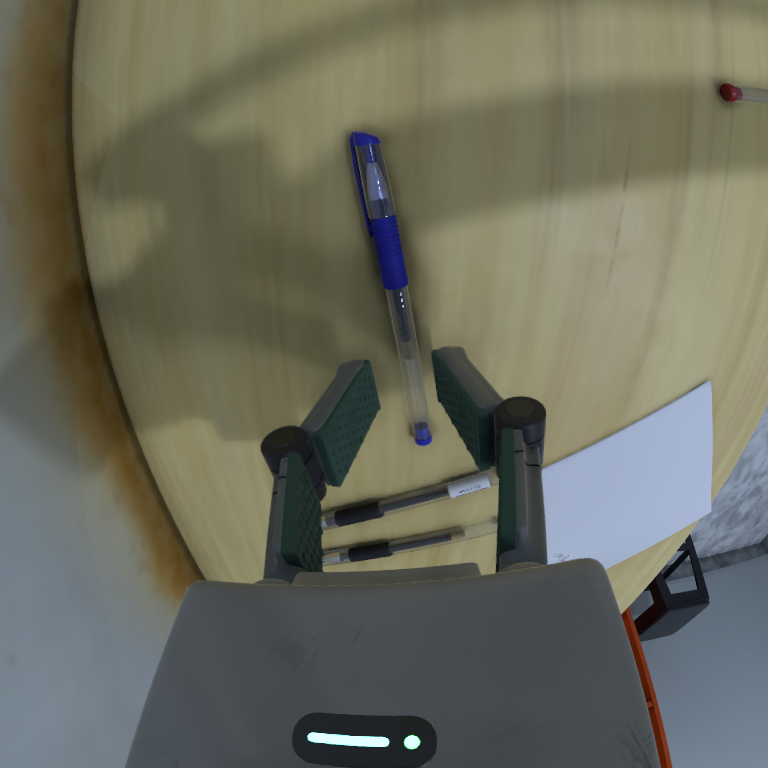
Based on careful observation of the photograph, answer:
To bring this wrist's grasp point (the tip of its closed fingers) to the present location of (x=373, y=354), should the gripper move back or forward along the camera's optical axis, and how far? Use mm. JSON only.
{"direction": "forward", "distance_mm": 28}

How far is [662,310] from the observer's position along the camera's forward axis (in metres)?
0.164

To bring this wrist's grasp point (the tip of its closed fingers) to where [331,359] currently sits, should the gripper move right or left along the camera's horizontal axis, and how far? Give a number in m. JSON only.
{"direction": "left", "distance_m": 0.034}

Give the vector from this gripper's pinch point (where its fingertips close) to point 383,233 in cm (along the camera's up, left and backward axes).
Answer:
(6.2, 0.9, 1.2)

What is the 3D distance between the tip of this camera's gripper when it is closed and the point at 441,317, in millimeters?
41

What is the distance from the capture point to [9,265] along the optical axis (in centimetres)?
11.6

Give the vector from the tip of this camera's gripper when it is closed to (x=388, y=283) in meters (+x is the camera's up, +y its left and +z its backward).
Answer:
(0.044, 0.007, 0.000)

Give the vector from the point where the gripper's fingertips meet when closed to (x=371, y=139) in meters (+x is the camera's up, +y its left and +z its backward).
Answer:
(0.094, 0.013, 0.030)

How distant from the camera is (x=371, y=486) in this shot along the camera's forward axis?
0.232m

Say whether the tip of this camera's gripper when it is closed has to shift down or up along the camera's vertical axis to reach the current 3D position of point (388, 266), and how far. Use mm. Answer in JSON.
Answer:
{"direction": "up", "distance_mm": 50}

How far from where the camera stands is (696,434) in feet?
0.660

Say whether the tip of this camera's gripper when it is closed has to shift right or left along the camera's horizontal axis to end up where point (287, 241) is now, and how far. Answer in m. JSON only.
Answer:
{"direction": "left", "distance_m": 0.050}

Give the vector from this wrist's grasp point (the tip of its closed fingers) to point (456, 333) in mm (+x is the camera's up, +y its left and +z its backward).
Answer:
(26, -25, -20)

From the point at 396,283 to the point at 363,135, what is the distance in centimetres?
6.1

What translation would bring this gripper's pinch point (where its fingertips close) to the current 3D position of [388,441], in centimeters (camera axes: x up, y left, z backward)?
(-2.9, 0.6, -5.5)

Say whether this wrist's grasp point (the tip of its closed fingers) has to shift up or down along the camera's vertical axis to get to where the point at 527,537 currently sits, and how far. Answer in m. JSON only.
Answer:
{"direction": "down", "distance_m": 0.032}

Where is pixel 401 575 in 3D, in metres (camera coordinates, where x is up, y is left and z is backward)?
(-0.034, -0.003, -0.064)

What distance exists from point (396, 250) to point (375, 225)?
0.013m

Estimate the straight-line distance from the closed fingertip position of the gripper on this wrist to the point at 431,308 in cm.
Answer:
4.1
